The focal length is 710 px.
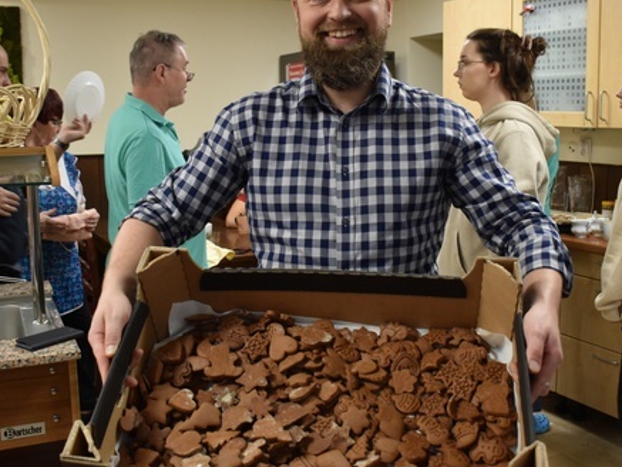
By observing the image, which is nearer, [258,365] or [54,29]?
[258,365]

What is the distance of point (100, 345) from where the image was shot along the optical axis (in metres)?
0.97

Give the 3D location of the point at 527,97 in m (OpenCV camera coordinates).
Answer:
(0.81, -0.51, 2.60)

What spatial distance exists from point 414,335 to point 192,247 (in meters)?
1.93

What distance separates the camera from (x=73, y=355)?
1825mm

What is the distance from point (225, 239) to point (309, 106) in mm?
2460

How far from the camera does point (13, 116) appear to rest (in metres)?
1.87

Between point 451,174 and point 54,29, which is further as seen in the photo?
point 54,29

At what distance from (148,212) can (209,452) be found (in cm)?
54

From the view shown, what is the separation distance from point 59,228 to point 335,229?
177 cm

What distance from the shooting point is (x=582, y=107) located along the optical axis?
358 cm

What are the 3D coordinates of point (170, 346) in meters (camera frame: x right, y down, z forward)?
(-0.19, 0.16, 1.00)

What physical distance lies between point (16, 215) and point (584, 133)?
296 cm

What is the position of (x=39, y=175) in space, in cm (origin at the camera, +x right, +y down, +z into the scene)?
(-68, -14, 183)

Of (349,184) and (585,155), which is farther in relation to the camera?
(585,155)

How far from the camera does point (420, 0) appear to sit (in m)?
5.45

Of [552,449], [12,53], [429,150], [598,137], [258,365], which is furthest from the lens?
[12,53]

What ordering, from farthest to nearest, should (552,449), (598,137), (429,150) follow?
(598,137), (552,449), (429,150)

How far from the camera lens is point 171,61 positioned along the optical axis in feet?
9.84

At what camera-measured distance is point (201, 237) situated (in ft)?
9.60

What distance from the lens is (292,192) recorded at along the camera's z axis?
1.30 metres

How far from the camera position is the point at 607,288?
252 centimetres

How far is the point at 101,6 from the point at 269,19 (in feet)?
4.43
